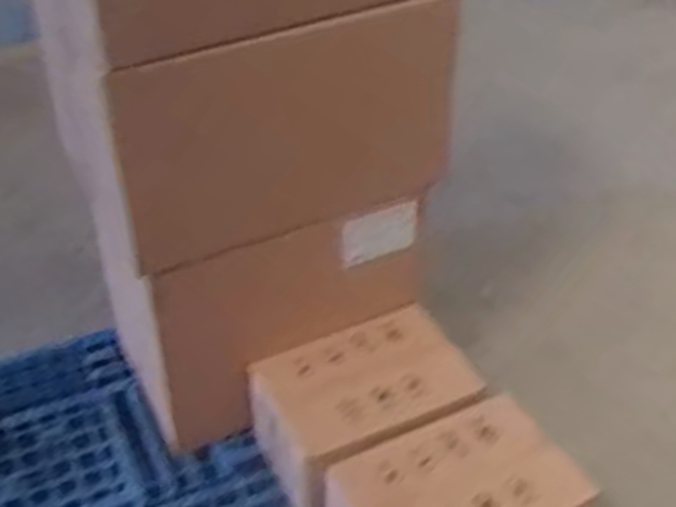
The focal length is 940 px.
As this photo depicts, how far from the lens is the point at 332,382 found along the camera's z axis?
5.412 ft

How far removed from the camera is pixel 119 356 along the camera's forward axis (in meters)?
1.83

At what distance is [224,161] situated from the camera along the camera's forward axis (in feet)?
4.86

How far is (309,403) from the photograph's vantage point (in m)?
1.64

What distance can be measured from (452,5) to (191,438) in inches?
34.97

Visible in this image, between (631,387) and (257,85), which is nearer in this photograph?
(257,85)

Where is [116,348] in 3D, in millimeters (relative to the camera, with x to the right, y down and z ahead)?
(-432, 185, 1836)

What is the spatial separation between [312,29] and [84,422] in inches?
33.44

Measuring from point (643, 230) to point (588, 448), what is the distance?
0.59 meters

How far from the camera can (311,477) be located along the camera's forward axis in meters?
1.55

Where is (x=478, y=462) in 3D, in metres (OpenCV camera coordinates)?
(0.221, 0.329, 1.490)

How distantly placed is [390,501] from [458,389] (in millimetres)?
290

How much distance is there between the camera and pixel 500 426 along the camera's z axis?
5.026ft

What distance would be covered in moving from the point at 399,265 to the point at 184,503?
1.828 feet

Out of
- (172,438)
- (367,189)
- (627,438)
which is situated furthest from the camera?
(627,438)

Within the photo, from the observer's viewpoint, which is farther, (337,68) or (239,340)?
(239,340)

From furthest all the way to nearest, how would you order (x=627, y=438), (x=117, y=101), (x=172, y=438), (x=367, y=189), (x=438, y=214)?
(x=438, y=214) > (x=627, y=438) > (x=172, y=438) > (x=367, y=189) > (x=117, y=101)

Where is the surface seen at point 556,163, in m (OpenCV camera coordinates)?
(0.516, -0.212, 2.213)

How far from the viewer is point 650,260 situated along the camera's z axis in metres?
2.23

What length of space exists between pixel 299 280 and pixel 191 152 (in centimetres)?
32.1

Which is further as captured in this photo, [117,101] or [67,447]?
[67,447]

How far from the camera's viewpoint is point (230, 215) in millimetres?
1584

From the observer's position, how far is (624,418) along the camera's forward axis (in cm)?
198.5
